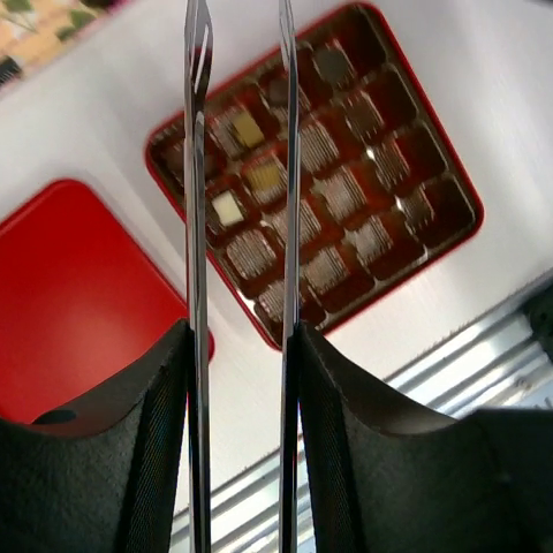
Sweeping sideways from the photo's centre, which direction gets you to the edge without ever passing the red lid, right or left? Right.
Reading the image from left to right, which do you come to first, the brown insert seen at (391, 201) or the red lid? The red lid.
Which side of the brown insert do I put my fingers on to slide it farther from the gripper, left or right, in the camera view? Left.
